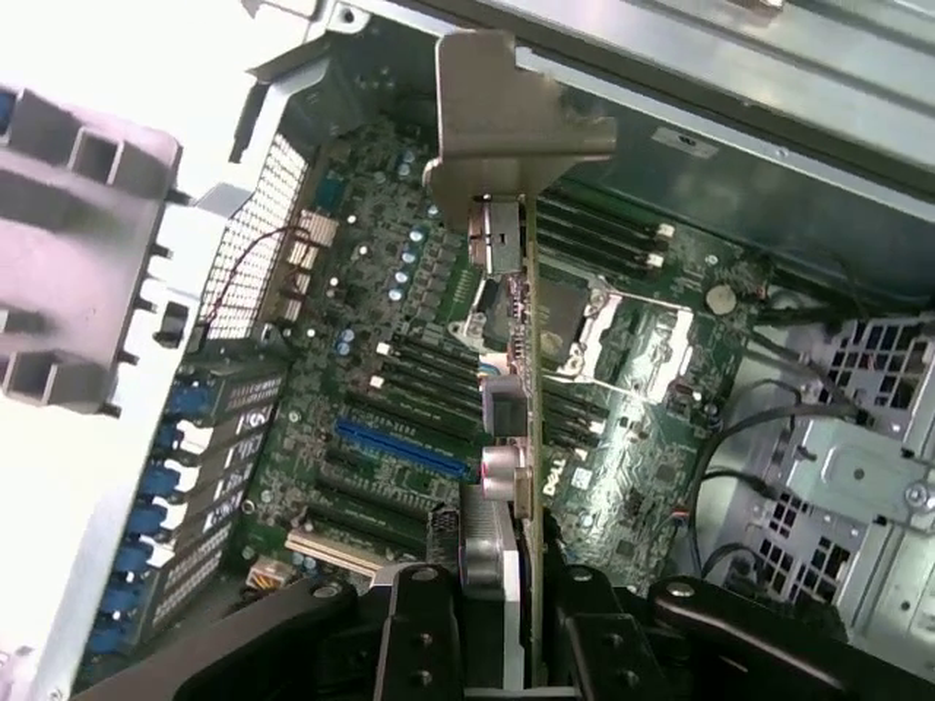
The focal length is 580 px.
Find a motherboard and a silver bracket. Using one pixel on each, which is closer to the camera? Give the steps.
Motherboard: at (647, 303), depth ~ 38.2 cm
Silver bracket: at (512, 138), depth ~ 9.4 cm
Compare the depths: 9.4 < 38.2
Closer to the camera: silver bracket
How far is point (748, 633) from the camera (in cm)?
8.8
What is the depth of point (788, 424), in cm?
39.3
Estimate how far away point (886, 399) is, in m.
0.333
